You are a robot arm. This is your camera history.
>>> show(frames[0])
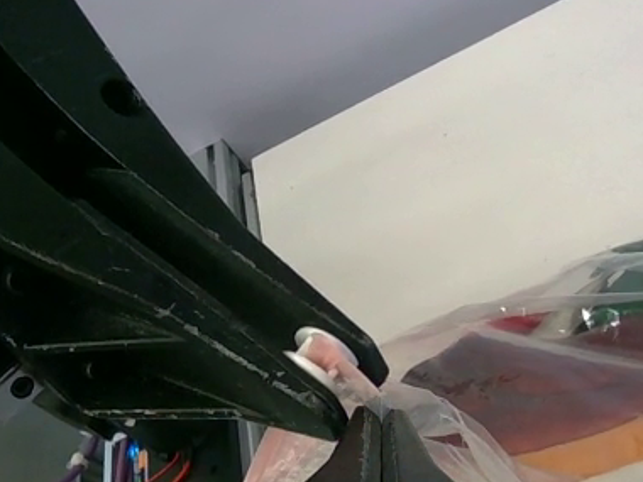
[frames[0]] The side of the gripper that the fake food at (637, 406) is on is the right.
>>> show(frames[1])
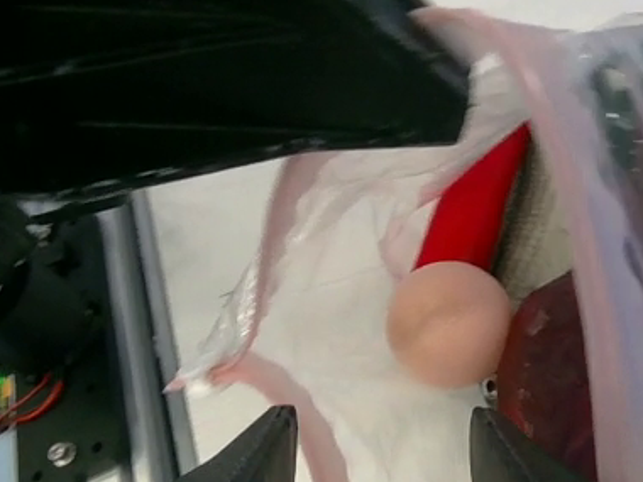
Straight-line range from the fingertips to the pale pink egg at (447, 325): 122 millimetres.
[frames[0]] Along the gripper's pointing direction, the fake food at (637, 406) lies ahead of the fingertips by 100 millimetres.
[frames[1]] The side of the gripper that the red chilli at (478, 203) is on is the right.
